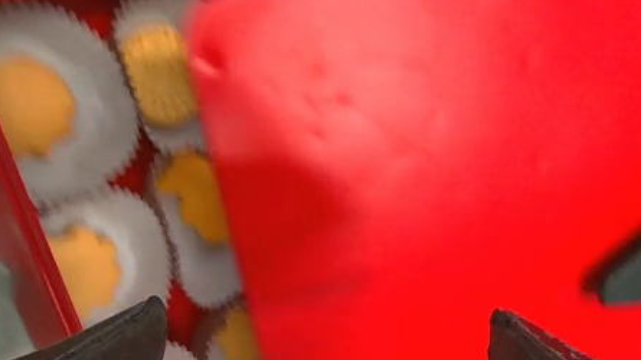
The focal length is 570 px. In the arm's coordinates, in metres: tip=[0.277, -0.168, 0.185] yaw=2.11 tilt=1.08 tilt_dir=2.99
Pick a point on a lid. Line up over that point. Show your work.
Lid: pixel (451, 189)
Spot straight below the gripper: (67, 258)
Gap right in the picture: about 0.077 m
Gap up in the picture: about 0.033 m
Picture right, in the arm's axes = (cos(yaw), sin(yaw)) = (cos(2.11), sin(2.11)) = (-0.513, 0.858)
Picture up, in the arm's axes = (-sin(yaw), cos(yaw)) = (-0.858, -0.513)
Move = gap right * picture right + gap up * picture up = 0.077 * (-0.513, 0.858) + 0.033 * (-0.858, -0.513) = (-0.068, 0.049) m
Target = tip + move = (0.277, -0.168) + (-0.068, 0.049) = (0.209, -0.119) m
Distance to move = sqrt((-0.068)^2 + 0.049^2) = 0.084 m
Lined up before the move (within 0.02 m)? 0.084 >= 0.02, so no
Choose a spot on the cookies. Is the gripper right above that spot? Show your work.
Cookies: pixel (26, 104)
Spot straight below the gripper: (67, 258)
Gap right in the picture: about -0.013 m
Gap up in the picture: about 0.065 m
Picture right, in the arm's axes = (cos(yaw), sin(yaw)) = (cos(2.11), sin(2.11)) = (-0.513, 0.858)
Picture up, in the arm's axes = (-sin(yaw), cos(yaw)) = (-0.858, -0.513)
Move = gap right * picture right + gap up * picture up = -0.013 * (-0.513, 0.858) + 0.065 * (-0.858, -0.513) = (-0.049, -0.044) m
Target = tip + move = (0.277, -0.168) + (-0.049, -0.044) = (0.228, -0.212) m
Distance to move = sqrt((-0.049)^2 + (-0.044)^2) = 0.066 m
Lined up (within 0.02 m)? 0.066 >= 0.02, so no
